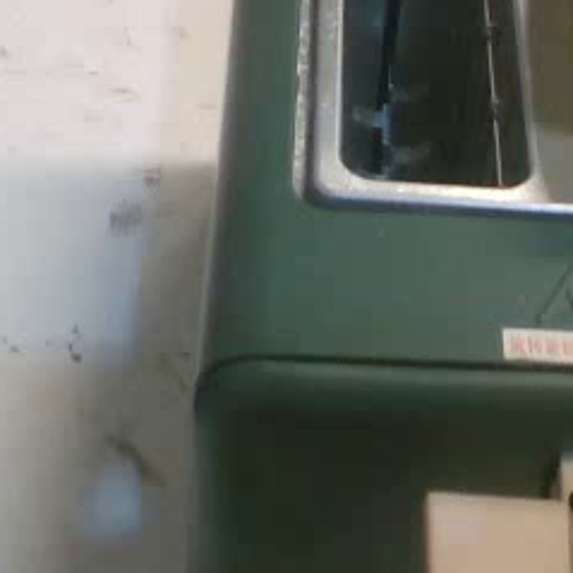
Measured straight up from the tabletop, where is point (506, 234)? about 155 mm
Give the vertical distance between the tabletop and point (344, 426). about 146 mm
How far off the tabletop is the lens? about 330 mm
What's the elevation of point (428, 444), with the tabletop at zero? about 143 mm
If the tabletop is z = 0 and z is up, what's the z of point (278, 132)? about 154 mm
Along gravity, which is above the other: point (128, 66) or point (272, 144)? point (272, 144)
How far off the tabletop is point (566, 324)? about 154 mm
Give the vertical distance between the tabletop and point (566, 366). about 153 mm
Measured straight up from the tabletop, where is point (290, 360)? about 153 mm
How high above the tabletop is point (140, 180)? about 0 mm
